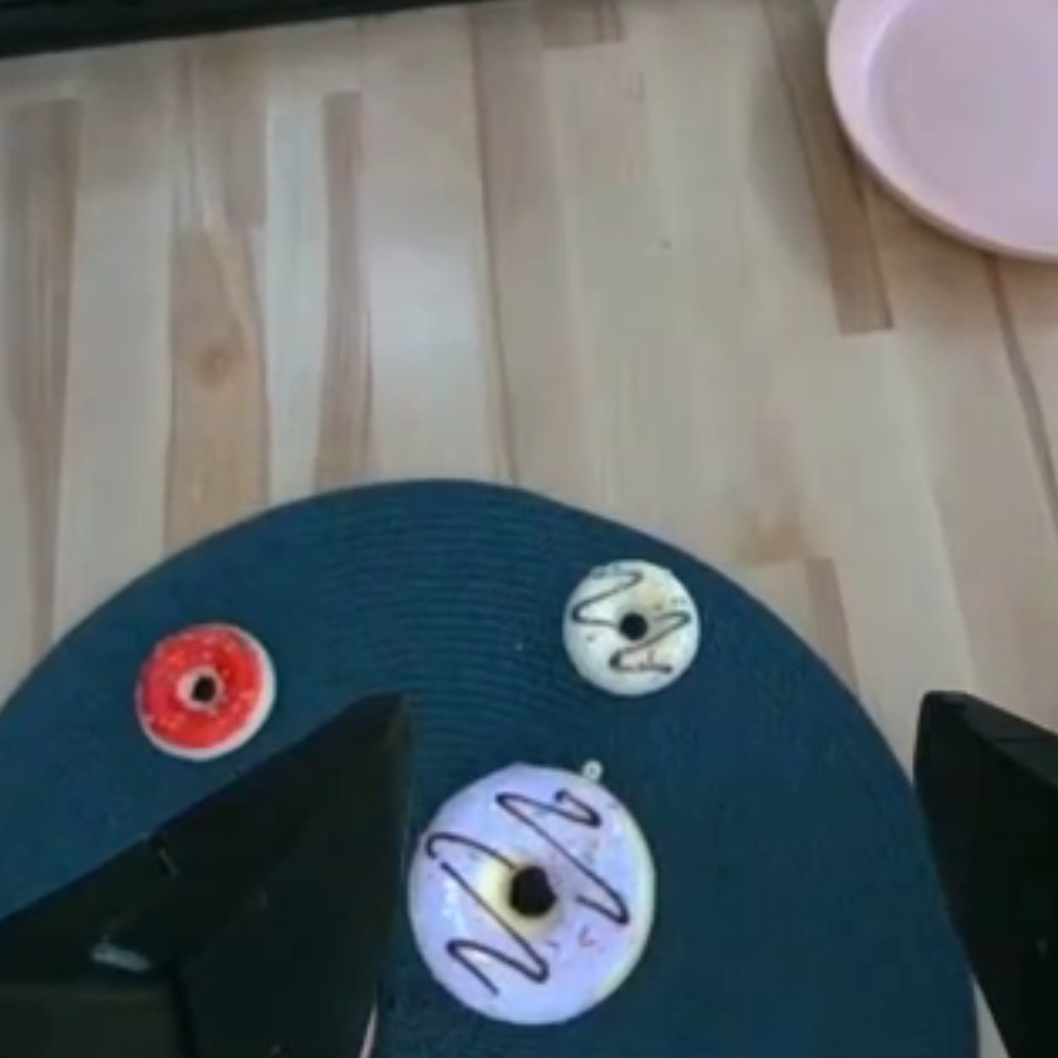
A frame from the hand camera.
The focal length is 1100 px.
Which side of the image has the orange-red donut at (203, 692) in it, right or left?
=> Left.
Someone sharing the camera's viewpoint is told to glance toward the orange-red donut at (203, 692). With 12 o'clock straight ahead, should they glance nearer 9 o'clock or 3 o'clock?
=> 9 o'clock.
With a dark bar growing down from the image's top, would the white-frosted donut at (534, 874) stay uncovered longer than the white donut at (631, 628)?
=> Yes.
